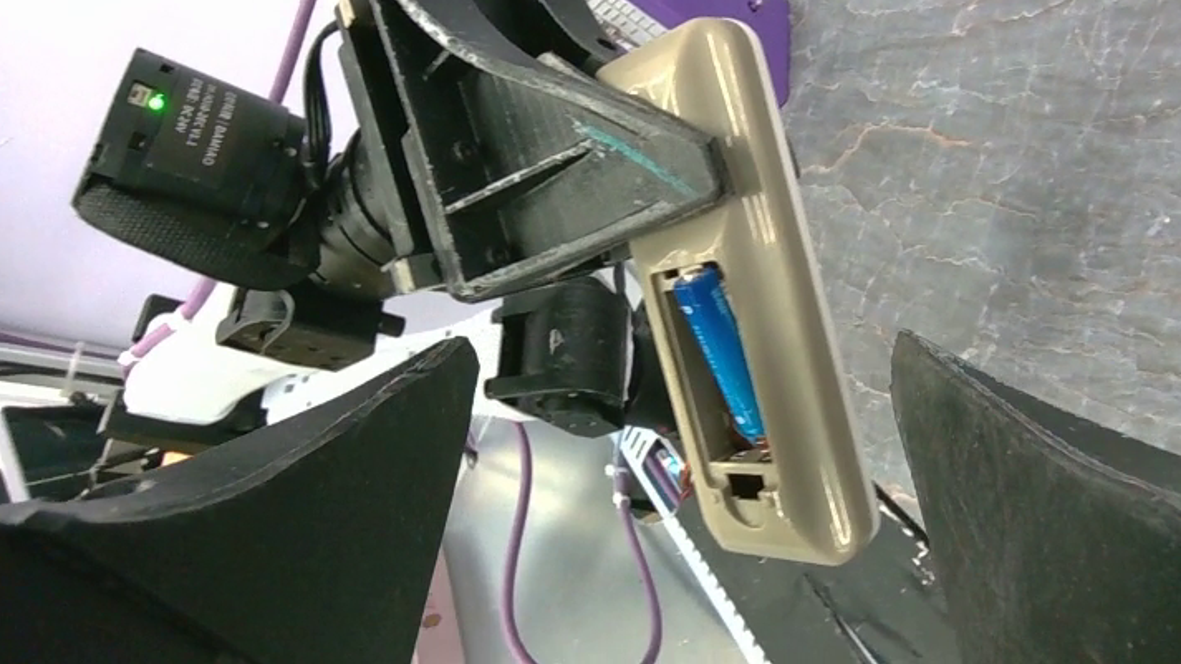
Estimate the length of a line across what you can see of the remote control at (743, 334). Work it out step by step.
Real span ≈ 12.7 cm
Opposite edges: (669, 34), (799, 561)
Apparent span = √((799 − 669)² + (561 − 34)²) = 543 px
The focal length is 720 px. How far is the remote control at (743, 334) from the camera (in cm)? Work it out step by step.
Distance = focal length × real span ÷ apparent span = 720 × 12.7 ÷ 543 = 16.8 cm
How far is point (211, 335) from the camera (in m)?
0.353
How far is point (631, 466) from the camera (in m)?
0.548
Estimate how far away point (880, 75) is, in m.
0.462
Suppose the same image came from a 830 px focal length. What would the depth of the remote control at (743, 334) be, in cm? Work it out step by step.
Distance = focal length × real span ÷ apparent span = 830 × 12.7 ÷ 543 = 19.4 cm
